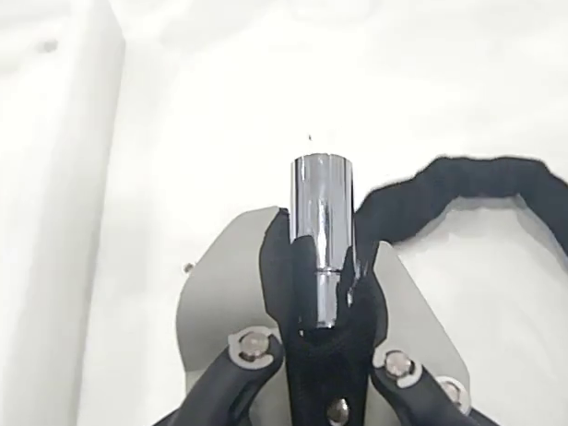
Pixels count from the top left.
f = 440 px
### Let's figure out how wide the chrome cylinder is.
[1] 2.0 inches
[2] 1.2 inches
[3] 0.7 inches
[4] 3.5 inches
3

